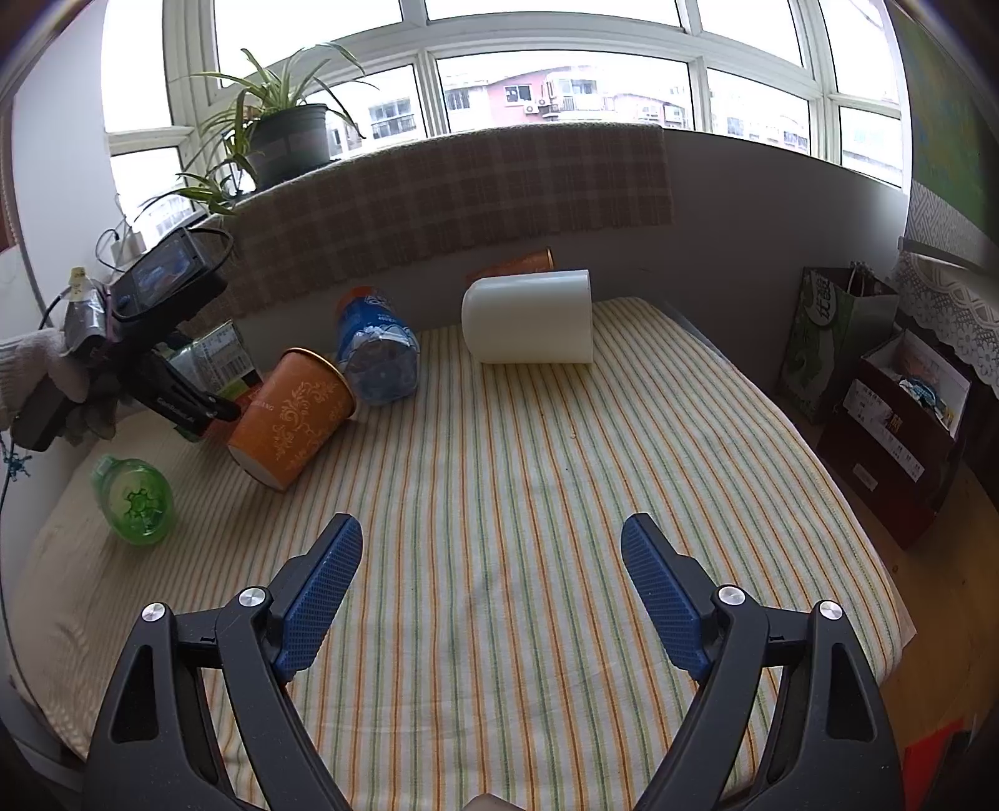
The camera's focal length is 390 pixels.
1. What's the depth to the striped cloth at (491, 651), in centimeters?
14 centimeters
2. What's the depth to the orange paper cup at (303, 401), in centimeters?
23 centimeters
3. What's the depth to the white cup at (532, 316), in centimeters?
27 centimeters
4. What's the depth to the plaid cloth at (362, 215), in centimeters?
34 centimeters
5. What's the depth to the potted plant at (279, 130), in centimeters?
35 centimeters
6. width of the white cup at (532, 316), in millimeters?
68 millimeters
